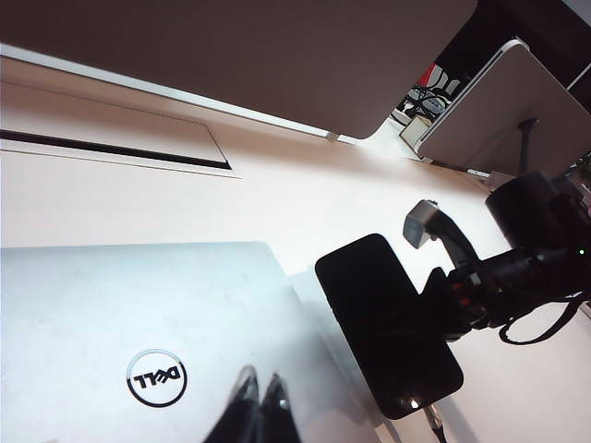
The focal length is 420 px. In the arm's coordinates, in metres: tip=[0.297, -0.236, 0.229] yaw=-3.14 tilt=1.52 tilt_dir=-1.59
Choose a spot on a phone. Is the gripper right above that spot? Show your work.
Phone: pixel (388, 323)
Spot straight below the gripper: below the picture
Offset right in the picture ~ 0.170 m
Offset up in the picture ~ 0.214 m
Picture right, in the arm's axes = (cos(yaw), sin(yaw)) = (cos(-3.14), sin(-3.14)) = (-1.000, -0.002)
Picture up, in the arm's axes = (-sin(yaw), cos(yaw)) = (0.002, -1.000)
Move = offset right * picture right + offset up * picture up = 0.170 * (-1.000, -0.002) + 0.214 * (0.002, -1.000) = (-0.170, -0.214) m
New position = tip + move = (0.297, -0.236) + (-0.170, -0.214) = (0.127, -0.450) m
Length of the move = sqrt((-0.170)**2 + (-0.214)**2) = 0.273 m
Lined up (within 0.02 m)? 0.273 >= 0.02, so no
